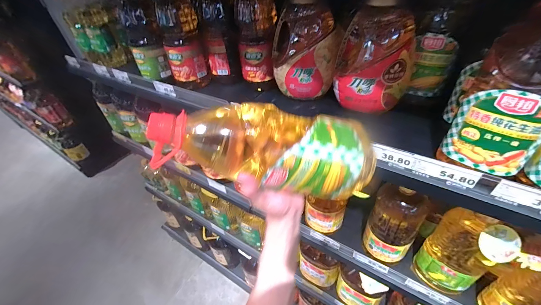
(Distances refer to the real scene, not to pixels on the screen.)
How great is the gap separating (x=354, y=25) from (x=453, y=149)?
281 mm

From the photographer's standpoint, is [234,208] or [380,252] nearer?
[380,252]

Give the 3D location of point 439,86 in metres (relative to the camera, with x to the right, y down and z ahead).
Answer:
(0.363, -0.141, 0.521)

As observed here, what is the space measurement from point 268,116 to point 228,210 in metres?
0.83

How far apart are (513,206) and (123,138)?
4.332 feet

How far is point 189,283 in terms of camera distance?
1.48m

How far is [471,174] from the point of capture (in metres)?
0.37

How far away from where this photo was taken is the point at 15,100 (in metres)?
1.99

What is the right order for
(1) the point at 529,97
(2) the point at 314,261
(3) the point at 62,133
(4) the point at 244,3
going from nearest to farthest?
(1) the point at 529,97
(4) the point at 244,3
(2) the point at 314,261
(3) the point at 62,133

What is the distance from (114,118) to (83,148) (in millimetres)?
1211

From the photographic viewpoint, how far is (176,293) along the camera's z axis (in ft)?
4.70

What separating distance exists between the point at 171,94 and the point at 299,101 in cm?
36.0

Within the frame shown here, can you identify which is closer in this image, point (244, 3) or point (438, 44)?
point (438, 44)

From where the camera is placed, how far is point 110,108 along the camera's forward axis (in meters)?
1.09

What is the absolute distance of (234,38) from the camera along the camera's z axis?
661 millimetres

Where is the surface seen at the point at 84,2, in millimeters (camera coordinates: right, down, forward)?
(-612, -492, 797)

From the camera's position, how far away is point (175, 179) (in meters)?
1.20

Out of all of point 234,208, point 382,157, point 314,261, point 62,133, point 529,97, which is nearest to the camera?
point 529,97

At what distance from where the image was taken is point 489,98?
0.32m

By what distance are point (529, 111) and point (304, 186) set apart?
291 millimetres

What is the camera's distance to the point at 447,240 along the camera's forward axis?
1.736 ft

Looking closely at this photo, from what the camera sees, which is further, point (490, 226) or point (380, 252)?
point (380, 252)

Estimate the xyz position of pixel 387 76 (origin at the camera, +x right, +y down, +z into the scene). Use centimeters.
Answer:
(22.5, -14.7, 46.8)
